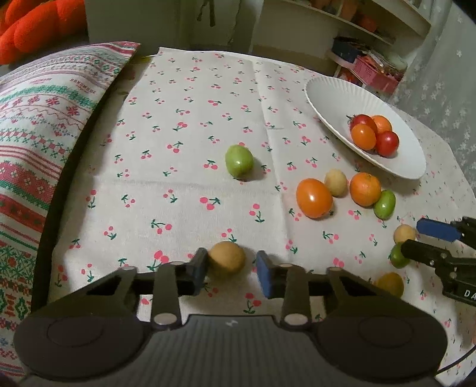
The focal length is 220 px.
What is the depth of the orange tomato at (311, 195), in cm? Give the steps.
Actual span ≈ 3.8 cm
Opposite edges: (303, 179), (323, 216)
Span in the image = √((323 − 303)² + (216 − 179)²) = 42 px
Distance = focal length × actual span / span in the image = 220 × 3.8 / 42 = 19.9 cm
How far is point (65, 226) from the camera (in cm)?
15.5
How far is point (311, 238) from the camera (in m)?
0.187
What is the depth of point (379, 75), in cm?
84.1
